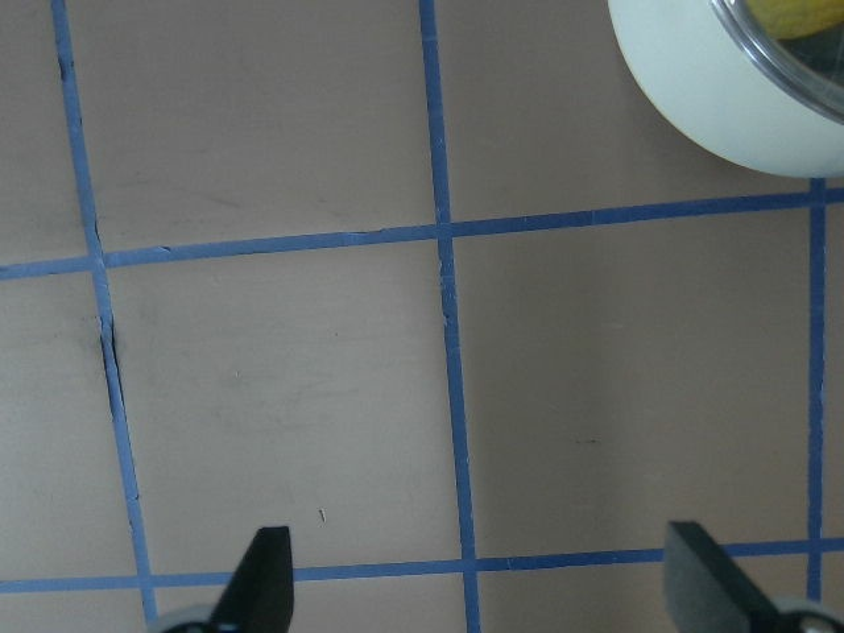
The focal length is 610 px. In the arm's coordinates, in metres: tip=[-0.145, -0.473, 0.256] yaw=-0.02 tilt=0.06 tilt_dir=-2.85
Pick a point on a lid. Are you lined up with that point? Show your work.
Lid: pixel (810, 32)
Going straight down, the gripper lands at: (467, 355)
Error right in the picture: about 0.181 m
Error up in the picture: about 0.187 m
Picture right, in the arm's axes = (cos(yaw), sin(yaw)) = (cos(-0.02), sin(-0.02)) = (1.000, -0.020)
Picture up, in the arm's axes = (-sin(yaw), cos(yaw)) = (0.020, 1.000)
Move = error right * picture right + error up * picture up = 0.181 * (1.000, -0.020) + 0.187 * (0.020, 1.000) = (0.185, 0.183) m
Goal = tip + move = (-0.145, -0.473) + (0.185, 0.183) = (0.040, -0.290) m
Length of the move = sqrt(0.185^2 + 0.183^2) = 0.260 m
Lined up (within 0.02 m)? 0.260 >= 0.02, so no
